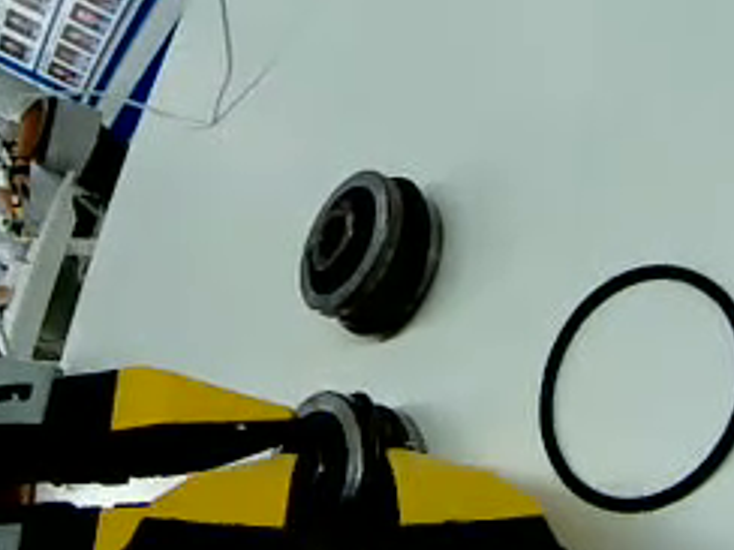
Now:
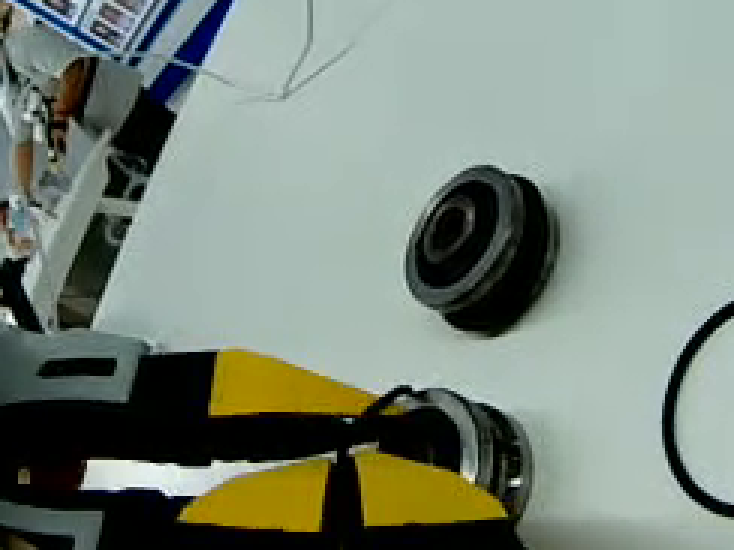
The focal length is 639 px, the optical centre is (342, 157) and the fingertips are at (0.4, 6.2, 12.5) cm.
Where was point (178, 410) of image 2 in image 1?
[87, 427]
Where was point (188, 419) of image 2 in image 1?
[95, 435]
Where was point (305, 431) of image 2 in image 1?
[205, 439]
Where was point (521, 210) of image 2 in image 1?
[398, 211]
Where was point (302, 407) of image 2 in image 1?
[194, 417]
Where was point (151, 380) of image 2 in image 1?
[62, 401]
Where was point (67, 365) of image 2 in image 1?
out of view
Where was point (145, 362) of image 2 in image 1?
[57, 385]
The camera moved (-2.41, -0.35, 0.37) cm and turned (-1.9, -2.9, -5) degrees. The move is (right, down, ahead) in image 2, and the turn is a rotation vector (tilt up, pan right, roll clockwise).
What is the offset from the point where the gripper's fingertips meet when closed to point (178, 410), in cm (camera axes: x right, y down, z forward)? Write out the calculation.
Same point in image 1: (87, 427)
Lens distortion: too large to triangulate
Depth by eye ≈ 14.3 cm
Right of the camera ≈ -4.0 cm
Down from the camera ≈ 6.1 cm
Offset = (right, down, depth) - fingertips = (-4.0, 6.1, 14.3) - (0.4, 6.2, 12.5) = (-4.4, -0.1, 1.8) cm
Between the fingers? no
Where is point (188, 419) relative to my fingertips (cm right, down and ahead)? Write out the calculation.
Same point in image 1: (95, 435)
Lens distortion: too large to triangulate
Depth by eye ≈ 14.1 cm
Right of the camera ≈ -3.7 cm
Down from the camera ≈ 6.3 cm
Offset = (right, down, depth) - fingertips = (-3.7, 6.3, 14.1) - (0.4, 6.2, 12.5) = (-4.1, 0.1, 1.6) cm
Between the fingers? no
